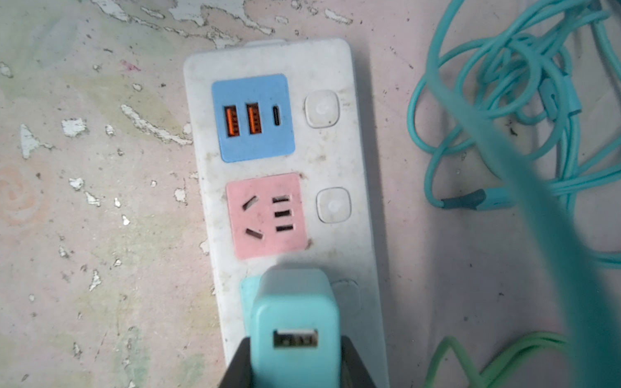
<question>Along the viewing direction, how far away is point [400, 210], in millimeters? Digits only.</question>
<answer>170</answer>
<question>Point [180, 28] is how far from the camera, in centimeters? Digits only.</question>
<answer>14.5</answer>
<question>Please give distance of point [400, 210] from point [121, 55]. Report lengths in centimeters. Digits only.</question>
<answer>17.4</answer>
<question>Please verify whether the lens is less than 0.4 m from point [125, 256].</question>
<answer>yes</answer>
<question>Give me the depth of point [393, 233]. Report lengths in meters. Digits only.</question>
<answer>0.170</answer>
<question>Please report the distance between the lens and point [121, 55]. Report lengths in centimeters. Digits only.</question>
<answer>14.1</answer>
